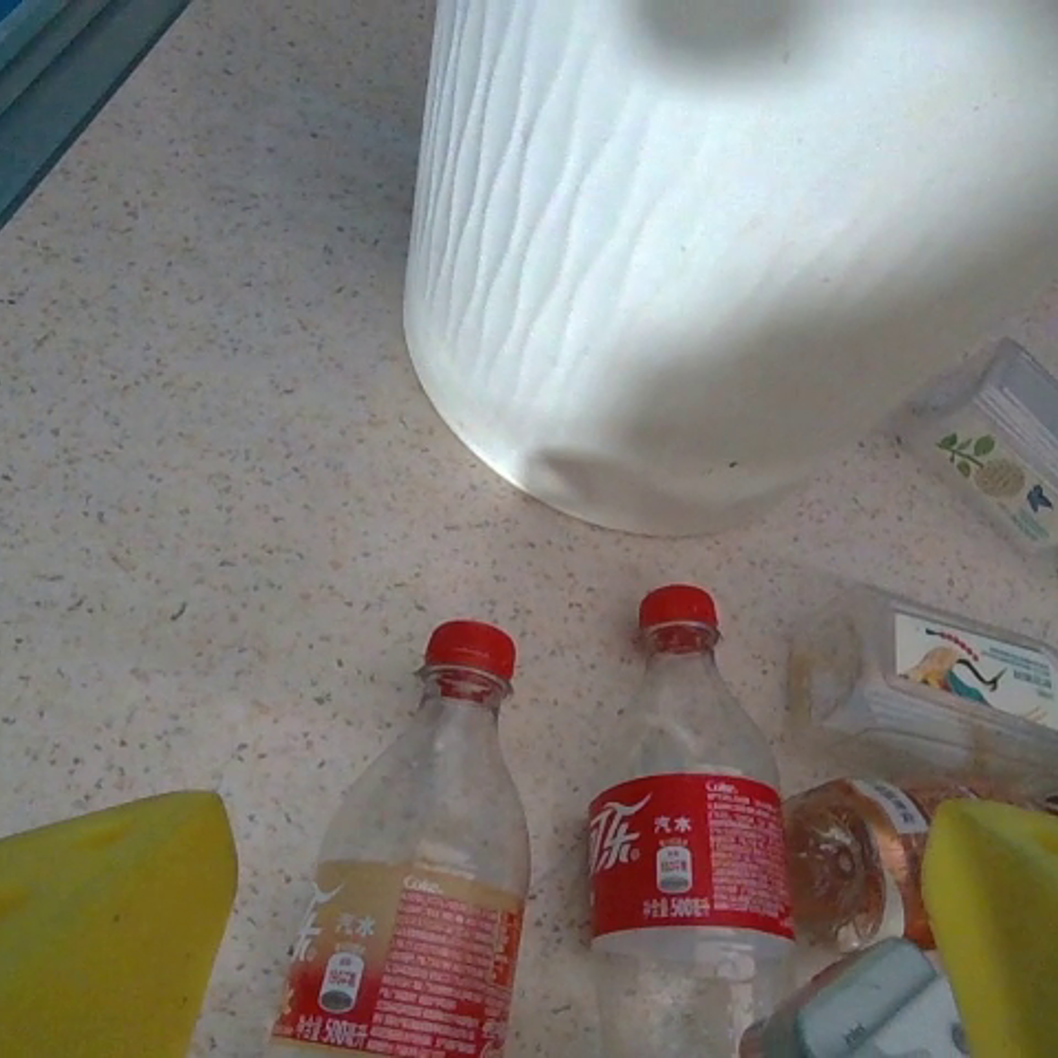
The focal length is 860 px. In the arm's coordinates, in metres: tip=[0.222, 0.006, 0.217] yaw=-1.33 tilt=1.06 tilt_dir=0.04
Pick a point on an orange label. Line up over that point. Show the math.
Orange label: pixel (404, 948)
Where the gripper would land: (382, 960)
Gap right in the image ≈ 0.006 m
Gap up in the image ≈ 0.003 m
Image right, in the arm's axes = (cos(yaw), sin(yaw)) = (cos(-1.33), sin(-1.33)) = (0.238, -0.971)
Image up, in the arm's axes = (-sin(yaw), cos(yaw)) = (0.971, 0.238)
Move = gap right × image right + gap up × image up = 0.006 × (0.238, -0.971) + 0.003 × (0.971, 0.238) = (0.004, -0.005) m
Target = tip + move = (0.222, 0.006) + (0.004, -0.005) = (0.226, 0.001) m
Distance to move = √(0.004² + (-0.005)²) = 0.006 m
Lined up before moving (within 0.02 m)? 0.006 < 0.02, so yes
